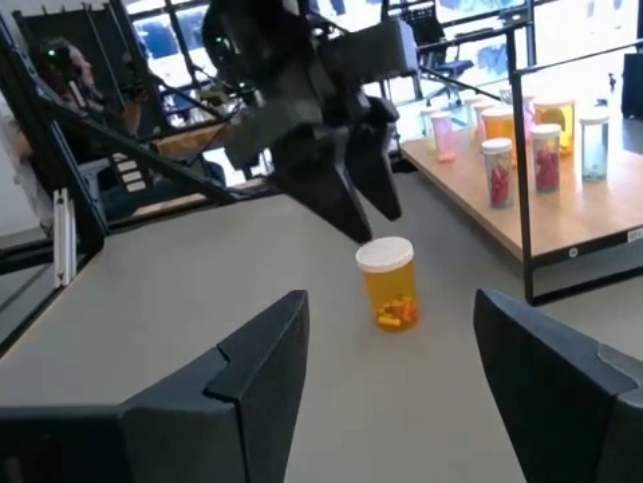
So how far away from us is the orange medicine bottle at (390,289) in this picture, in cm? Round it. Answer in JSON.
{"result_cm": 34}
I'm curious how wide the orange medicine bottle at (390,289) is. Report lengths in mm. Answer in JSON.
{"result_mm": 38}
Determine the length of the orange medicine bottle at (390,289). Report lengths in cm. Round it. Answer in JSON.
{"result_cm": 7}
